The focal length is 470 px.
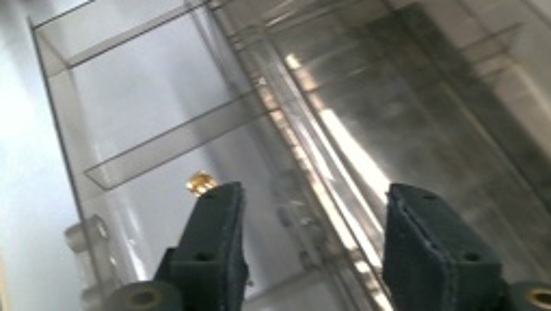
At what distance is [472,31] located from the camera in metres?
0.274

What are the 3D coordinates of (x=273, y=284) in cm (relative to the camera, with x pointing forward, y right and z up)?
(22.9, -0.1, -6.4)

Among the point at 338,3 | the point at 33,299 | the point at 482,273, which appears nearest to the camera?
the point at 482,273

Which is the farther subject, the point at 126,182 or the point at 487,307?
the point at 126,182

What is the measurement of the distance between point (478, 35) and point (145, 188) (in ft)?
0.681

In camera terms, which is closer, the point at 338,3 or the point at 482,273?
the point at 482,273

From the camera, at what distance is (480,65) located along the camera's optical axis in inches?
10.39

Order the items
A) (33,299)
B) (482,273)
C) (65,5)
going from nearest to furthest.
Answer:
1. (482,273)
2. (33,299)
3. (65,5)

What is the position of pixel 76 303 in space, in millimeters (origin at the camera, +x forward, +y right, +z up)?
(238, -104, -77)

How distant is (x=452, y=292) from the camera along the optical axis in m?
0.071

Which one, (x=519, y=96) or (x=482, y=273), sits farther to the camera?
(x=519, y=96)

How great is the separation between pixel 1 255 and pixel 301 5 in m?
0.210

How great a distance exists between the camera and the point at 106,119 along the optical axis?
28.8 centimetres

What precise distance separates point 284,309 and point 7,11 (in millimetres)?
298

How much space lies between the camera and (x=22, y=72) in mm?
320

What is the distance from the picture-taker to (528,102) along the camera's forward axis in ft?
0.821

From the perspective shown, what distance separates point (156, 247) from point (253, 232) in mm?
52

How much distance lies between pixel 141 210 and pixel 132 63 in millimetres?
104

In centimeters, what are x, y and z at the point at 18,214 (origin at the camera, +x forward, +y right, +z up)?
(26.7, -14.9, -3.4)

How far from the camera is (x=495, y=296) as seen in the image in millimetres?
71

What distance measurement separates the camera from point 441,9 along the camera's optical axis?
284 mm

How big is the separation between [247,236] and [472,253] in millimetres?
177

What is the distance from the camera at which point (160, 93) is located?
292 millimetres
